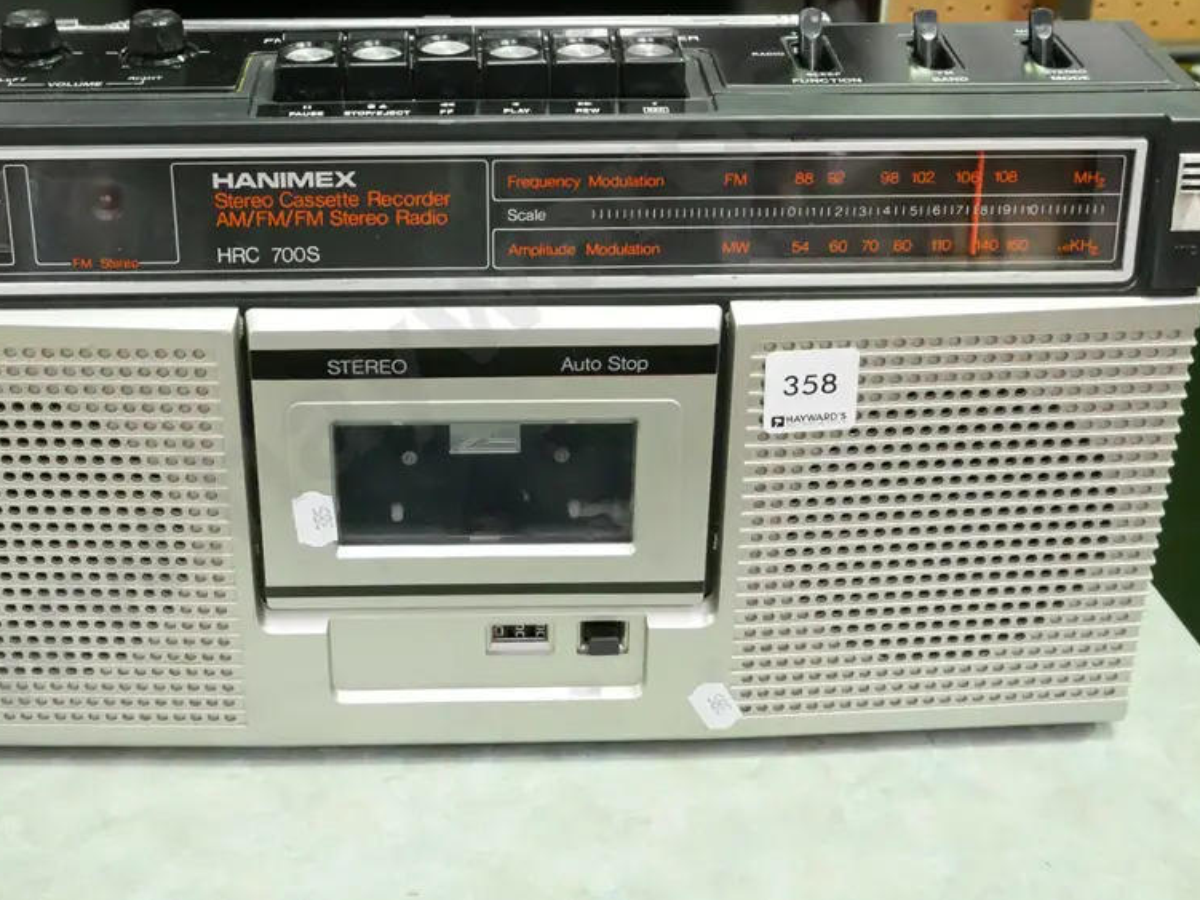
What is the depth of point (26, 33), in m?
0.524
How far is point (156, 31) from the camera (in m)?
0.525
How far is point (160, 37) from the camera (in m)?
0.525
